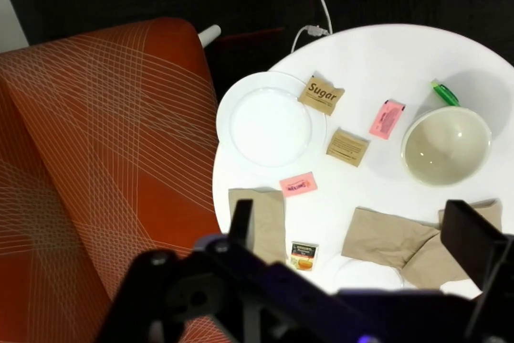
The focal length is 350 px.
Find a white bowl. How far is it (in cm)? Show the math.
Position in the image: (446, 148)
Opposite edges: (430, 112), (463, 179)
Size in pixels = √((463 - 430)² + (179 - 112)²) = 75 px
Actual size ≈ 12.1 cm
Depth = focal length · actual size / size in pixels = 350 · 12.1 / 75 = 56.5 cm
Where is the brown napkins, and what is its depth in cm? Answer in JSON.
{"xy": [389, 236], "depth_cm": 67.2}
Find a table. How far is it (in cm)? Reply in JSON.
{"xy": [379, 61], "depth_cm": 53.8}
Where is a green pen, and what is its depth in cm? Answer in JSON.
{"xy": [446, 93], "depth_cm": 54.8}
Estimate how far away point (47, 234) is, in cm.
91.8
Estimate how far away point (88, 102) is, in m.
0.852
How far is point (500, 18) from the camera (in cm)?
111.5
